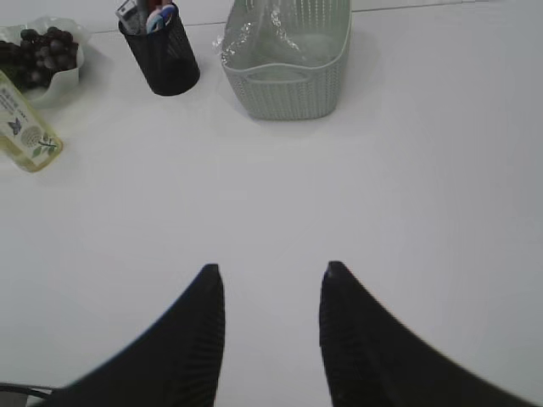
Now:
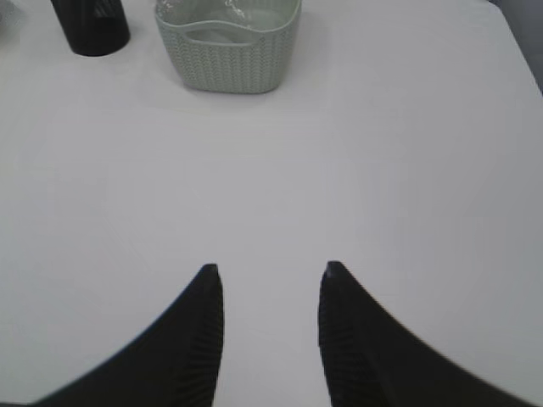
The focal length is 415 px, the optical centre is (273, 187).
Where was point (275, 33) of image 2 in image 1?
[327, 68]
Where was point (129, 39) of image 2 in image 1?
[199, 77]
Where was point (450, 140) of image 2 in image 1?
[506, 151]
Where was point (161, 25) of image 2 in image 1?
[226, 70]
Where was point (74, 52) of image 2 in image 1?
[154, 92]
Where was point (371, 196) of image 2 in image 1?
[426, 212]
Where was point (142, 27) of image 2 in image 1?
[210, 64]
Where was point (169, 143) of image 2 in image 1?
[239, 172]
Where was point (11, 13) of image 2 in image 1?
[99, 60]
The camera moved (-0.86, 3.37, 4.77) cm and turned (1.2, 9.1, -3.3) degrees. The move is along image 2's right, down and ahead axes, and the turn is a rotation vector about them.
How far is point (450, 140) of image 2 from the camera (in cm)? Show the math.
In image 1: (506, 151)
Lens distortion: small
Corrected for the turn = (506, 151) rotated by (-1.2, -9.1, 3.3) degrees = (427, 173)
Disparity in y = 173 - 140 = 33 px
Pixels from centre = 173 - 187 = -14 px
Depth = (focal length × move down - pixels from centre × move ahead) / disparity = (415 × 3.37 - (-14) × 4.77) / 33 = (1398.55 - (-66.78)) / 33 = 1465.33 / 33 = 44.4 cm
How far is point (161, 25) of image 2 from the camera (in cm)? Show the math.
In image 1: (226, 70)
Lens distortion: small
Corrected for the turn = (226, 70) rotated by (-1.2, -9.1, 3.3) degrees = (165, 71)
Disparity in y = 71 - 25 = 46 px
Pixels from centre = 71 - 187 = -116 px
Depth = (focal length × move down - pixels from centre × move ahead) / disparity = (415 × 3.37 - (-116) × 4.77) / 46 = (1398.55 - (-553.32)) / 46 = 1951.87 / 46 = 42.4 cm
